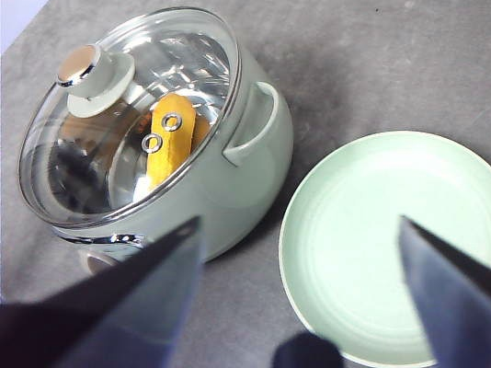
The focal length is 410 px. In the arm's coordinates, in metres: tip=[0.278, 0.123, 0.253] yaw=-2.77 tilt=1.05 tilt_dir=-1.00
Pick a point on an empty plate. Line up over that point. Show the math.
Empty plate: pixel (375, 237)
Where the gripper would land: (400, 360)
Error right in the picture ≈ -0.009 m
Error up in the picture ≈ 0.101 m
Picture right, in the arm's axes = (cos(yaw), sin(yaw)) = (cos(-2.77), sin(-2.77)) = (-0.932, -0.363)
Picture up, in the arm's axes = (-sin(yaw), cos(yaw)) = (0.363, -0.932)
Move = error right * picture right + error up * picture up = -0.009 * (-0.932, -0.363) + 0.101 * (0.363, -0.932) = (0.045, -0.091) m
Goal = tip + move = (0.278, 0.123) + (0.045, -0.091) = (0.323, 0.032) m
Length of the move = sqrt(0.045^2 + (-0.091)^2) = 0.102 m
Already lined up (within 0.02 m)? 0.102 >= 0.02, so no
